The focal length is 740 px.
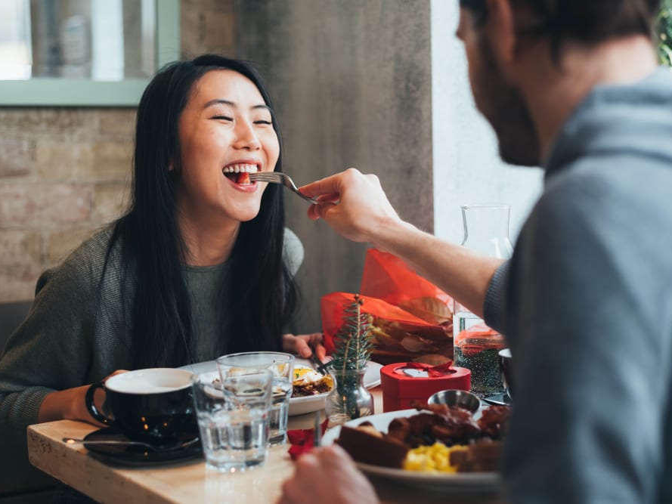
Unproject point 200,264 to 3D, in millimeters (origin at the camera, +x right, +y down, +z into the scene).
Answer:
(-323, 31, 1777)

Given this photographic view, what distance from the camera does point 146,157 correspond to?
68.1 inches

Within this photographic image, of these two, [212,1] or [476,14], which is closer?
[476,14]

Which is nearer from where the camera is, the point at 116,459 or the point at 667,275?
the point at 667,275

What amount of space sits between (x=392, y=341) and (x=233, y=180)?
1.77 ft

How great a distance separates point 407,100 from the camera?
204 centimetres

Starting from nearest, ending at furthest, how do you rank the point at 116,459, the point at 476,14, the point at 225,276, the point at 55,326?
the point at 476,14, the point at 116,459, the point at 55,326, the point at 225,276

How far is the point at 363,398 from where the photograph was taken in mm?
1140

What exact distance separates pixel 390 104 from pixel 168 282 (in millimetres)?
853

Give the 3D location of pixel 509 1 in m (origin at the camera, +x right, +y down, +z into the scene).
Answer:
(0.16, -0.23, 0.69)

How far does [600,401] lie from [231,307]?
1.36 meters

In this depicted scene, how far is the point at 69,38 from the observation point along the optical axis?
2.63m

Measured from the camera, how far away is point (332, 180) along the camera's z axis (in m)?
1.42

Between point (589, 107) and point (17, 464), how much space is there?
5.71ft

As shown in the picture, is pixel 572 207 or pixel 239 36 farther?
pixel 239 36

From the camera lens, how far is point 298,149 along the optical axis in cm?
263

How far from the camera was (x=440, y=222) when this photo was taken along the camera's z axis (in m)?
2.00

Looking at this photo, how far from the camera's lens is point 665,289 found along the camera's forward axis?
0.51 metres

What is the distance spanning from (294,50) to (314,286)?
2.73ft

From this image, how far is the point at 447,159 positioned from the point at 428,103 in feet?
0.51

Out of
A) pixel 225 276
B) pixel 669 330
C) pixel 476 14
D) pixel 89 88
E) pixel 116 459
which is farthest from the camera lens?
pixel 89 88

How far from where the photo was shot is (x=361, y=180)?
138cm

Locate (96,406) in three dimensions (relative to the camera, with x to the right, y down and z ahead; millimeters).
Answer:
(-350, 226, 1087)
